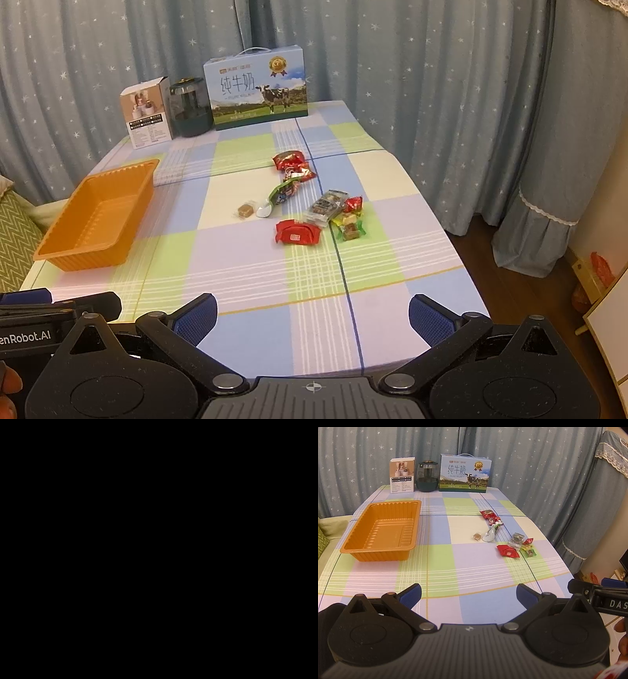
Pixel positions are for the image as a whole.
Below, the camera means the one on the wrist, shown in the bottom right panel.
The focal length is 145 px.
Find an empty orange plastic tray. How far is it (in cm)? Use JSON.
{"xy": [382, 533], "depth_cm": 42.5}
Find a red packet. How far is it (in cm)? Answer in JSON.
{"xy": [508, 551], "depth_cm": 42.0}
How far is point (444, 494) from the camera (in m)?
0.719
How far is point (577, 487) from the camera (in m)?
1.033
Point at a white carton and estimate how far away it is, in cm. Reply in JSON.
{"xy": [402, 475], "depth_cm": 62.2}
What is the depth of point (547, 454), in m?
0.866
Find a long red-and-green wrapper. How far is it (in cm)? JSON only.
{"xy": [492, 520], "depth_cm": 55.2}
